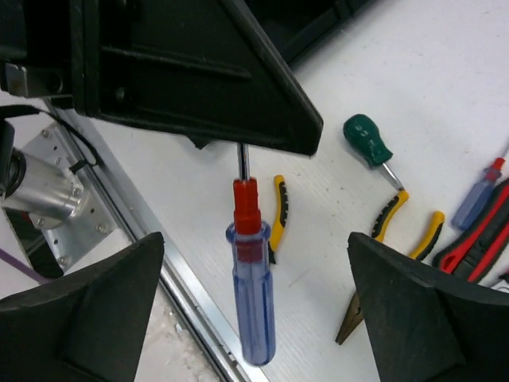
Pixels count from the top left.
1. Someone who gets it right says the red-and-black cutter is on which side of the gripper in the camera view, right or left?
right
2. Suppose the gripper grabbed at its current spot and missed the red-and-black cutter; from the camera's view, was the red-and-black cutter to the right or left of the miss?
right
